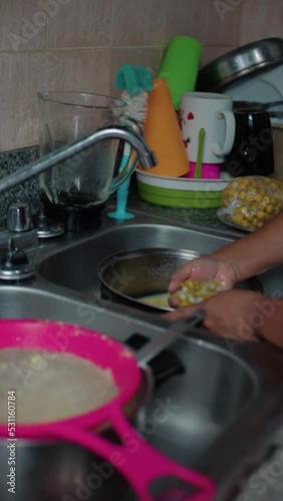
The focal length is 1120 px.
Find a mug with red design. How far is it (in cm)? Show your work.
Position in the image: (210, 121)
Edge pixels: (201, 92), (215, 162)
Size in the image = √((215 − 201)² + (162 − 92)²) = 71 px
Real size ≈ 10.9 cm
Distance from the camera = focal length × real size ÷ size in the image = 1120 × 10.9 ÷ 71 = 171.9 cm
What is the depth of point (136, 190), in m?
1.762
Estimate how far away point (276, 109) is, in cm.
186.8
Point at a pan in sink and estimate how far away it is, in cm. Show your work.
Position in the image: (148, 276)
Edge pixels: (99, 276), (258, 280)
Size in the image = √((258 − 99)² + (280 − 276)²) = 159 px
Real size ≈ 22.1 cm
Distance from the camera = focal length × real size ÷ size in the image = 1120 × 22.1 ÷ 159 = 155.7 cm
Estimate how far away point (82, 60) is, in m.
1.603
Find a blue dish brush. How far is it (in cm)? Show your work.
Position in the image: (137, 112)
Edge pixels: (121, 218), (139, 66)
Size in the image = √((139 − 121)² + (218 − 66)²) = 153 px
Real size ≈ 22.1 cm
Distance from the camera = focal length × real size ÷ size in the image = 1120 × 22.1 ÷ 153 = 161.8 cm
